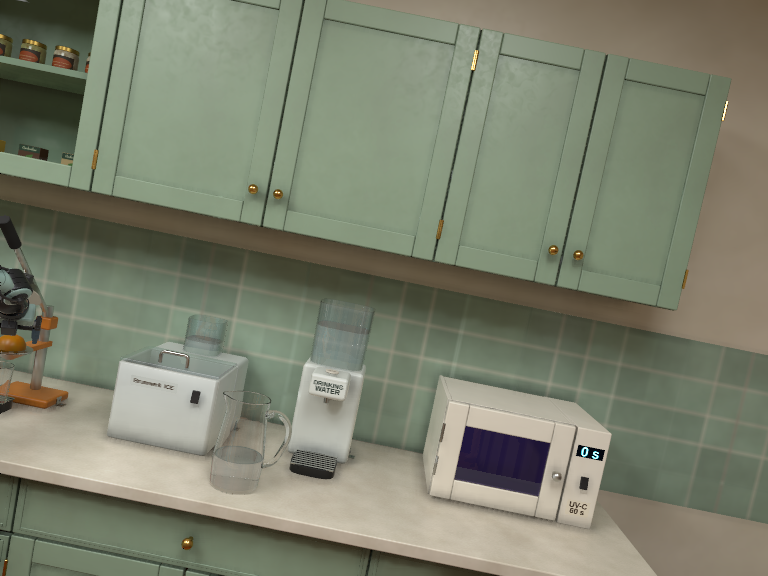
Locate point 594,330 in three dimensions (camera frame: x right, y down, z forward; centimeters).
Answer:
(65.0, 13.1, 192.5)

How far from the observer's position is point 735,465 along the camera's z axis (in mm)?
1945

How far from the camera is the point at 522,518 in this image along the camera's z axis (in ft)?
5.263

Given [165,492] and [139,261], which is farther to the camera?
[139,261]

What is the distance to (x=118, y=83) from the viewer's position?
158.0cm

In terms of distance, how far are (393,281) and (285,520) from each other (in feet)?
2.687

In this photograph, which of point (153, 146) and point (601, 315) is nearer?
point (153, 146)

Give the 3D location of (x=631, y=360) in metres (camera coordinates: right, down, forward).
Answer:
(0.767, 0.225, 1.929)

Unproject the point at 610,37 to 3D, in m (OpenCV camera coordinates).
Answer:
(0.680, -0.752, 1.869)

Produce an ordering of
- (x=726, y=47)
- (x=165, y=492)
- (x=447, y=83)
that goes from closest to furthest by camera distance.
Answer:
(x=165, y=492) < (x=447, y=83) < (x=726, y=47)

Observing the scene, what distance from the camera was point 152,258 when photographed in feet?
6.342

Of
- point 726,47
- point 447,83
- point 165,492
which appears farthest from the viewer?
point 726,47

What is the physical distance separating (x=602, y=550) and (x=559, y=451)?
0.811 feet

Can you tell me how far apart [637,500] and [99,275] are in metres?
1.828

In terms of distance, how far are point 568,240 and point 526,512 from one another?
0.711 m

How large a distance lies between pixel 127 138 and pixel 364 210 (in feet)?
2.080

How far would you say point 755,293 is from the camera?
1913 millimetres

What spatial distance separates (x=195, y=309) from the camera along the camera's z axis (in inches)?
76.44

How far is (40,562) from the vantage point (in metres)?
1.397

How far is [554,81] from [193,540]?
1.391 m

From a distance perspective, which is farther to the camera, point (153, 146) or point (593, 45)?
point (593, 45)

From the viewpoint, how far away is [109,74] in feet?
5.194

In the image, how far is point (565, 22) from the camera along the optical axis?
1869 millimetres
